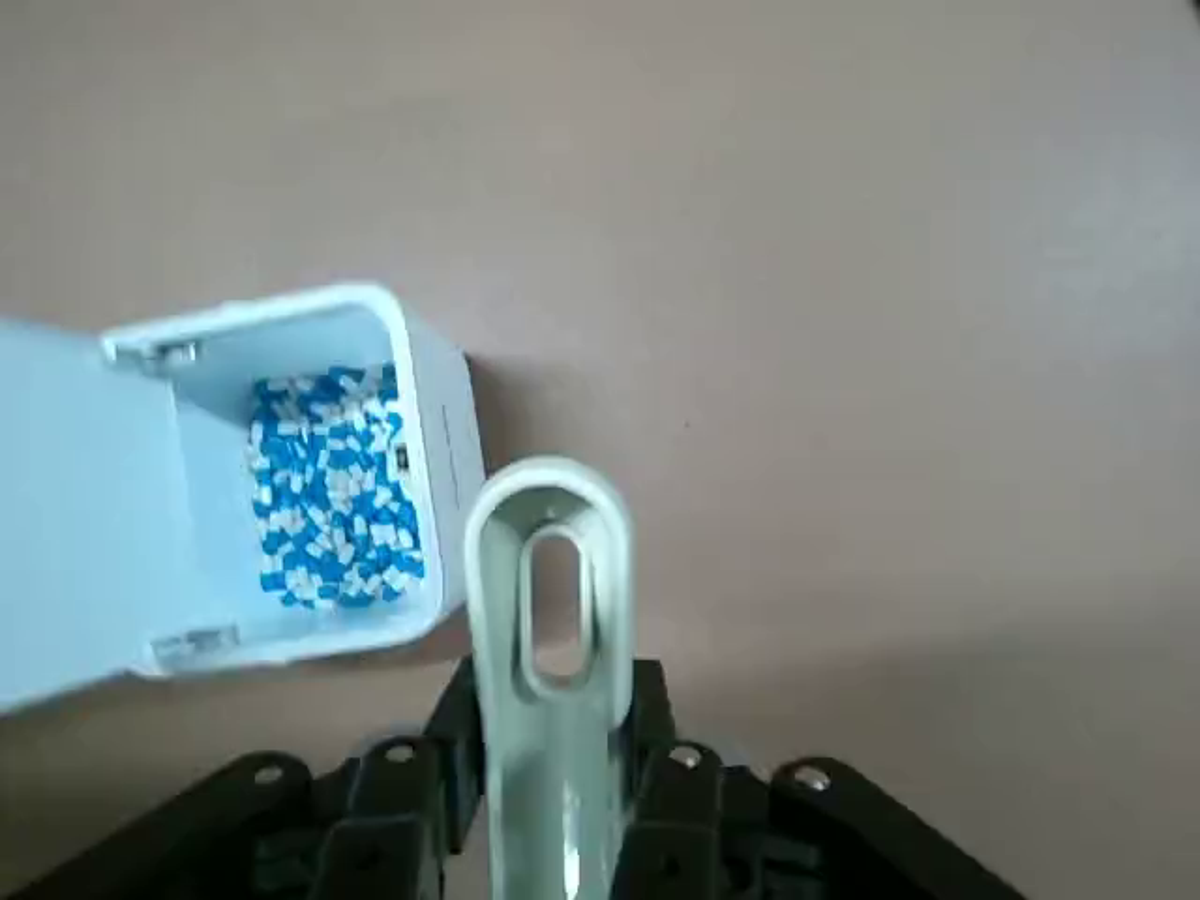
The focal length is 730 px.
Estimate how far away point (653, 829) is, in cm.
8.5
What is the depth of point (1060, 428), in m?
0.390
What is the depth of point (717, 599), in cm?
40.3
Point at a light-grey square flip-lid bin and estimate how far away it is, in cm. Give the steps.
Position in the image: (132, 544)
Edge pixels: (211, 310), (250, 664)
Span in the image = sqrt((250 - 211)^2 + (664 - 310)^2) = 356 px
Physical span: about 14.9 cm
Depth = focal length * physical span / span in the image = 730 * 14.9 / 356 = 30.6 cm
